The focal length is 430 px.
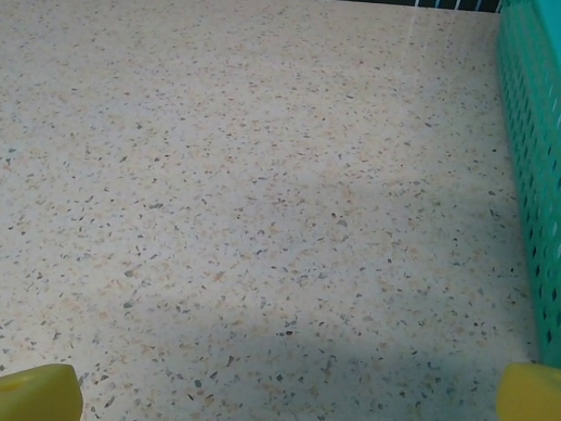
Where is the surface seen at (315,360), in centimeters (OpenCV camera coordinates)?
(1.5, 6.3, 17.5)

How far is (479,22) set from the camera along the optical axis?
0.38 m

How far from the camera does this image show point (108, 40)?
355 millimetres

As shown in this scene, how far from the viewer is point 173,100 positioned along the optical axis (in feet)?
0.98

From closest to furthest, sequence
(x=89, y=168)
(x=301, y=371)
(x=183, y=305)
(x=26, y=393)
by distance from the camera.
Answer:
(x=26, y=393)
(x=301, y=371)
(x=183, y=305)
(x=89, y=168)

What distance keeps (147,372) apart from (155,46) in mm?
272

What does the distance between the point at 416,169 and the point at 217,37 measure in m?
0.21

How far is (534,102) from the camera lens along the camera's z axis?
209 mm

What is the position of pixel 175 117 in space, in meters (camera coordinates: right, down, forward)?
(-0.070, -0.062, 0.285)

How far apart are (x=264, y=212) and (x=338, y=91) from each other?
4.95 inches

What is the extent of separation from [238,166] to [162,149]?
0.05m

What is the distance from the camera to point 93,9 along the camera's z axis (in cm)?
39.4

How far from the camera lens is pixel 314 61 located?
334 mm

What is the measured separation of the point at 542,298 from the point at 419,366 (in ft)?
0.20

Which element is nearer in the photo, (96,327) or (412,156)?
(96,327)

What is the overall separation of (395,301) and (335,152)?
0.346 ft

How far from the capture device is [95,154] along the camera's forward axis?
261 mm

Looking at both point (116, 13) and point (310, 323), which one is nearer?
point (310, 323)

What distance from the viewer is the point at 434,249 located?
0.21m

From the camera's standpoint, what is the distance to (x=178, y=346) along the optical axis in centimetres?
17.9

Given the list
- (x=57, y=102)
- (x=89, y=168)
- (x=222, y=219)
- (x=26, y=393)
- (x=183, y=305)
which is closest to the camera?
(x=26, y=393)

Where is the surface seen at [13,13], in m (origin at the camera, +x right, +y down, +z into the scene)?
(-0.242, -0.178, 0.388)
